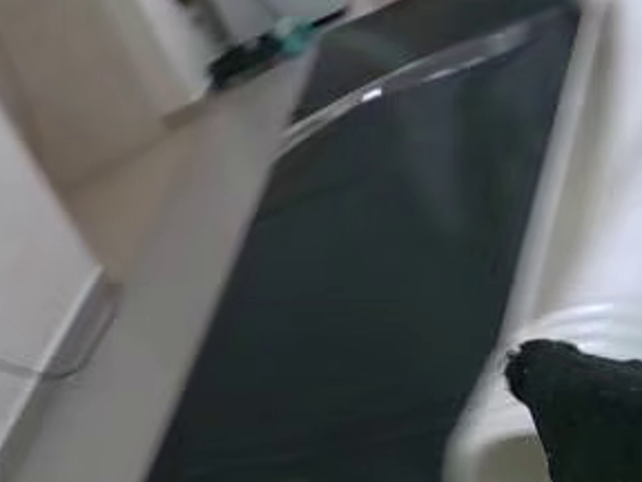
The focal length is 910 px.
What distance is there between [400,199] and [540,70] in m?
0.121

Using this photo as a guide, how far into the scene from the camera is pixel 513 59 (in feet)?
1.801

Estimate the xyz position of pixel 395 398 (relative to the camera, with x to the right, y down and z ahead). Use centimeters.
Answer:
(2.5, 5.6, 32.8)

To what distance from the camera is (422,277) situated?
0.389m

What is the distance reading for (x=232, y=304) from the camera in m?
0.450

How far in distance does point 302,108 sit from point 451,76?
0.449ft

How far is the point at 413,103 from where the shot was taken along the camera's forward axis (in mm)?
565

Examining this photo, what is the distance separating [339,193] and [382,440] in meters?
0.212

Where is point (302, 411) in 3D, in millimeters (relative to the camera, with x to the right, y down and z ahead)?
(-8, 65, 347)

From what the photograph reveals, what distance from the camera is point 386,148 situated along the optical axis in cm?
52.3

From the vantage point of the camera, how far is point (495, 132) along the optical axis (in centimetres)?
47.4

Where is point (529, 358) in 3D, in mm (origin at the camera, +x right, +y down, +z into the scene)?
(23, 14, 109)

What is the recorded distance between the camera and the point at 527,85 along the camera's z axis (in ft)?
1.661

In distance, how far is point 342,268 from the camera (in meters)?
0.428

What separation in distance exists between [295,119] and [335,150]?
113mm

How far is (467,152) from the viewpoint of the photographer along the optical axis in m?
0.471

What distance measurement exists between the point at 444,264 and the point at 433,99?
188mm
